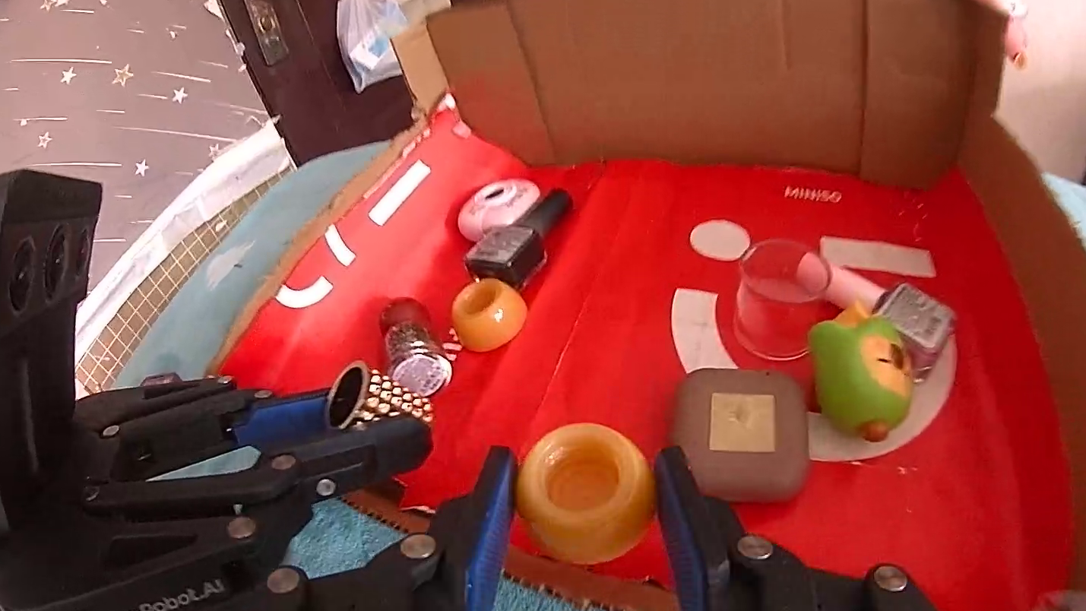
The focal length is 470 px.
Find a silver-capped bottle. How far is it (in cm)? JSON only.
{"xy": [415, 352], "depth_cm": 19.3}
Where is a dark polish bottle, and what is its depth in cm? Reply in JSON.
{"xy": [517, 250], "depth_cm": 23.3}
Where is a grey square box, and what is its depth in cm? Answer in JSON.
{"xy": [741, 435], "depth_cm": 14.6}
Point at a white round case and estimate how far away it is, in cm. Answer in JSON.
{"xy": [500, 208], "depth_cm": 26.0}
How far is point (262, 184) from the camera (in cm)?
69.7
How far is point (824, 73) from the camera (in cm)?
20.8
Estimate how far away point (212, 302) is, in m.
0.35
